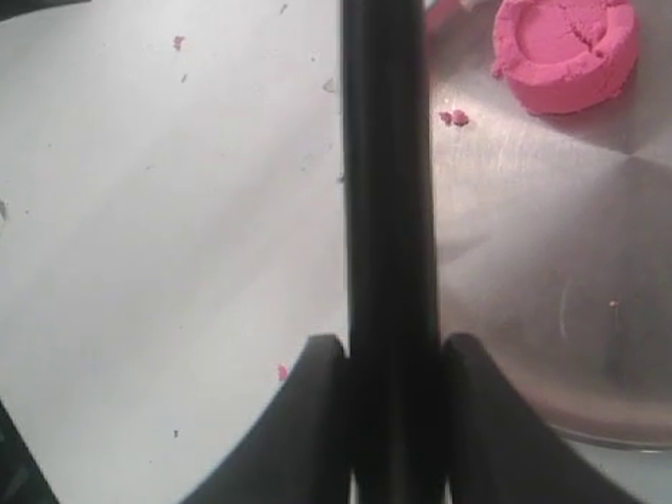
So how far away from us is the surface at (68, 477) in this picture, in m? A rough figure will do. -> 0.42 meters
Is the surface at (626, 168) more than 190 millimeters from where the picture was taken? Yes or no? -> yes
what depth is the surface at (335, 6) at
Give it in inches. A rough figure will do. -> 18 inches
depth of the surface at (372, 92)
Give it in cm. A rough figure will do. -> 12 centimeters
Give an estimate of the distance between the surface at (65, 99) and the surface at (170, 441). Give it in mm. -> 267 millimeters
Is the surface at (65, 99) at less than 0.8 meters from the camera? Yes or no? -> yes
